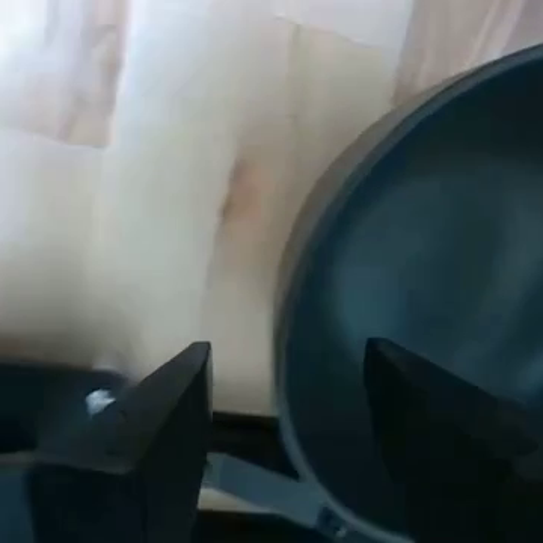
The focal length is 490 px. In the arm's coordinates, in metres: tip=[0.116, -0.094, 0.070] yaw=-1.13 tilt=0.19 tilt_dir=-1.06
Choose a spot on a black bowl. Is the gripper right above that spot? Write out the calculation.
Black bowl: pixel (509, 258)
Going straight down, the gripper lands at: (225, 253)
Offset right in the picture ≈ 0.115 m
Offset up in the picture ≈ -0.005 m
Picture right, in the arm's axes = (cos(yaw), sin(yaw)) = (cos(-1.13), sin(-1.13)) = (0.427, -0.904)
Picture up, in the arm's axes = (-sin(yaw), cos(yaw)) = (0.904, 0.427)
Move = offset right × picture right + offset up × picture up = 0.115 × (0.427, -0.904) + (-0.005) × (0.904, 0.427) = (0.045, -0.106) m
Goal = tip + move = (0.116, -0.094) + (0.045, -0.106) = (0.161, -0.200) m
Distance to move = √(0.045² + (-0.106)²) = 0.115 m
Lined up (within 0.02 m)? 0.115 ≥ 0.02, so no
